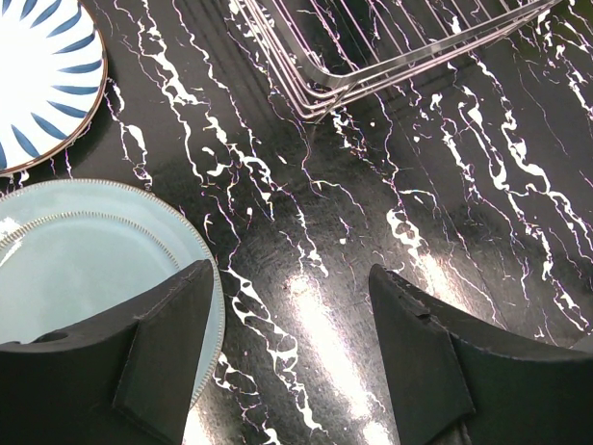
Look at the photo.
1. Give me the range from the camera to point (336,147).
37.0 centimetres
2. At which pixel can you see a striped plate, and how far away, in centimetres?
(30,77), 32.4 centimetres
3. Determine the distance from point (349,286) to point (193,33).
28.9 centimetres
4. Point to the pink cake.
I can't spot any pink cake.
5. Tell me how far it is between point (206,9) and the pale green-blue plate @ (73,270).
28.0 centimetres
